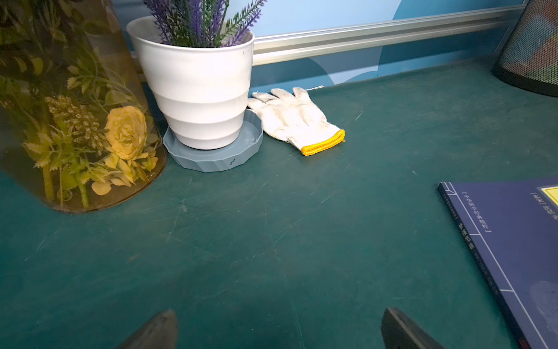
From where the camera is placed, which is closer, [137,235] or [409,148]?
[137,235]

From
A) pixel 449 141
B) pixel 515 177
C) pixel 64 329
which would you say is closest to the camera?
pixel 64 329

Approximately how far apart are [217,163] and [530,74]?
1.866 ft

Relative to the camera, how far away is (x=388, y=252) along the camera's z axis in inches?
7.35

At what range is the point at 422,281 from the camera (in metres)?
0.170

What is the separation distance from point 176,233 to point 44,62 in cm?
15.4

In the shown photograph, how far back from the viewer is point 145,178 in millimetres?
234

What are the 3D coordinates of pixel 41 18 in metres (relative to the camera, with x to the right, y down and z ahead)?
(-0.161, -0.099, 0.151)

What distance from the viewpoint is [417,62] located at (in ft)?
1.584

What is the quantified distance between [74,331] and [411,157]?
36.2 centimetres

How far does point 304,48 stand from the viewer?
37.2 cm

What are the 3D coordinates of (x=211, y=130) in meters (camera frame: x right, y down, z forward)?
(-0.075, -0.045, 0.241)

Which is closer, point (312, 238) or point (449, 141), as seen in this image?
point (312, 238)

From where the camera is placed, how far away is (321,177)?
249 mm

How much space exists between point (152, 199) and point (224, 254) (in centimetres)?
10.6

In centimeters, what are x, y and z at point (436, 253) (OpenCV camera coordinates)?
(13.9, 6.6, 18.6)

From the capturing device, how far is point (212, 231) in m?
0.203

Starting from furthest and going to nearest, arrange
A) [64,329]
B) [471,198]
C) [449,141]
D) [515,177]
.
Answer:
[449,141] → [515,177] → [471,198] → [64,329]

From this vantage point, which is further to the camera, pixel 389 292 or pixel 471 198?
pixel 471 198

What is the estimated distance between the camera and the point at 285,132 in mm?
288

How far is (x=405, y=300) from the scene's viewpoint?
16.0 centimetres

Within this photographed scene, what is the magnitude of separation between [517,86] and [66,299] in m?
0.713

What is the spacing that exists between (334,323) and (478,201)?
0.194m
